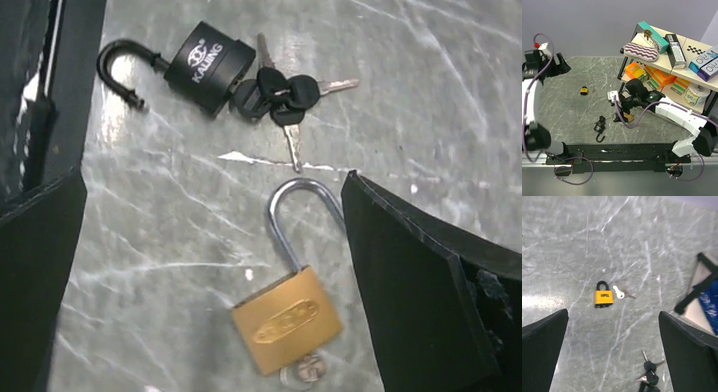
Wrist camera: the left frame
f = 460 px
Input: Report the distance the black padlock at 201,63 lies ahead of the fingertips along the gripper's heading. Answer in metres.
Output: 0.167 m along the approach axis.
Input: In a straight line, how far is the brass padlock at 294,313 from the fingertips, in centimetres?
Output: About 21.0 cm.
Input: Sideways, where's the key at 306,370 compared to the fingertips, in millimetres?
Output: From here, 62 mm to the right.
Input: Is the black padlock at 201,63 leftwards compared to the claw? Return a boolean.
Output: True
